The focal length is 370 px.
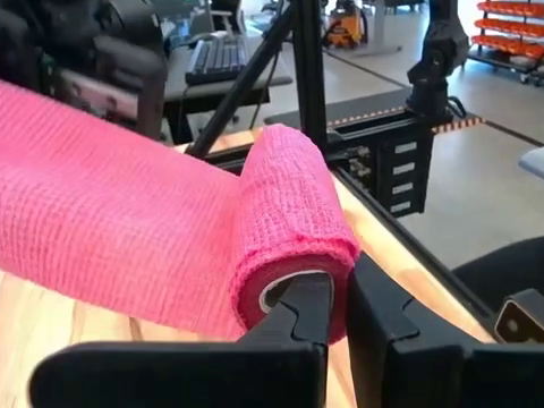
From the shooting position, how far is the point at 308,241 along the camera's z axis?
8.8 centimetres

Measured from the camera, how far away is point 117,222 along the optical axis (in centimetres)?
12.1

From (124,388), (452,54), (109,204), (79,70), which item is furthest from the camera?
(452,54)

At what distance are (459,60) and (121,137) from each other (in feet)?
2.02

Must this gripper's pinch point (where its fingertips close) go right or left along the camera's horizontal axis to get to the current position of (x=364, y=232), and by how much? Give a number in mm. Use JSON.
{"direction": "right", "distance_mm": 94}

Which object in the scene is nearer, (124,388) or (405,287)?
(124,388)

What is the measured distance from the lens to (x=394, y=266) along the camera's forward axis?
1.272 ft

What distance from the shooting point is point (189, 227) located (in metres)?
0.13

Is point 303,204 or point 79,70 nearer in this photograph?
point 303,204

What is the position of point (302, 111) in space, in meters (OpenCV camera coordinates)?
(0.049, -0.147, 0.586)

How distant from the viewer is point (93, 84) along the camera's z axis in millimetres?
196

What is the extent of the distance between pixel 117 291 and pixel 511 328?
0.29m

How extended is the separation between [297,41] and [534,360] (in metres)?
0.55

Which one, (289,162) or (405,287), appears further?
(405,287)

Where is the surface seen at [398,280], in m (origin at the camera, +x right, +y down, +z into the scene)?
(0.132, 0.080, 0.372)

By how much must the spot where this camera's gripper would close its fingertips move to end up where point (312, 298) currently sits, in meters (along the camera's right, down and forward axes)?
(-0.011, -0.001, -0.035)

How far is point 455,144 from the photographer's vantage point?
2.33 metres

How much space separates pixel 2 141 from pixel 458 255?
5.373 ft

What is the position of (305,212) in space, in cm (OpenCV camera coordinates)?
(0.9, 0.2, 9.8)

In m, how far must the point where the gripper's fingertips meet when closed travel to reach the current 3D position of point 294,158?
0.04

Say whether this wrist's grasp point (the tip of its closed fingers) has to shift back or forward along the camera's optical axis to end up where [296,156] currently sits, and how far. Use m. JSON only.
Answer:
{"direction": "forward", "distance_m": 0.023}

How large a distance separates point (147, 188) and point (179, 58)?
42.65 inches

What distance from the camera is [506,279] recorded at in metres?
0.53

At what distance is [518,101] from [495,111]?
1.046 ft

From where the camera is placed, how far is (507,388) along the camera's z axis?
3.3 centimetres

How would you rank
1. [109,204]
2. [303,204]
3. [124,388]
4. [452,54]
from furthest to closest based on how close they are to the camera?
[452,54] > [109,204] > [303,204] > [124,388]

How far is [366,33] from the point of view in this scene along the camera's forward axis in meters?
4.34
